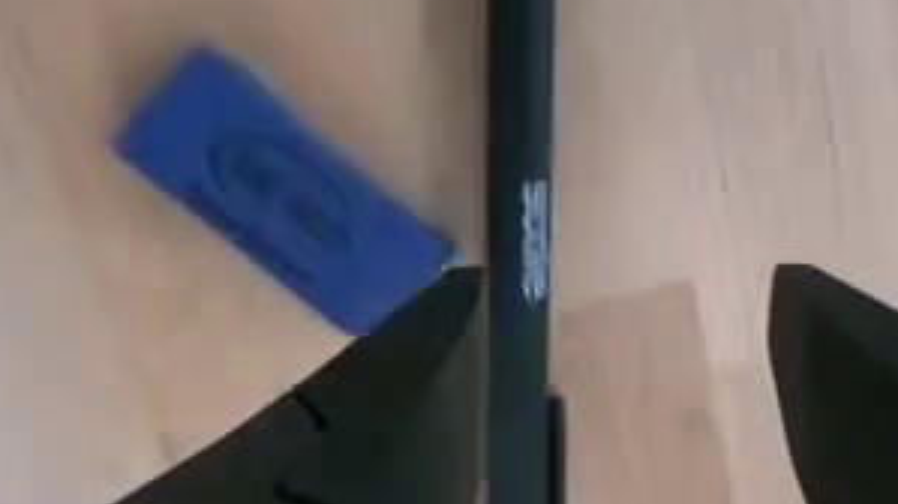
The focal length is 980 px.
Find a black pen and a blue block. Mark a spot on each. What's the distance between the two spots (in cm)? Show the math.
Black pen: pixel (521, 157), depth ≈ 14.8 cm
Blue block: pixel (277, 187), depth ≈ 14.1 cm
Difference in the image plane ≈ 3.5 cm
Depth difference = 14.8 − 14.1 = 0.7 cm
Total distance = √(difference in the image plane² + depth difference²) = √(3.5² + 0.7²) = 3.6 cm
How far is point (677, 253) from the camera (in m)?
0.163
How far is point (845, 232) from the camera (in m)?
0.169
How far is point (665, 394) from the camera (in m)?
0.170
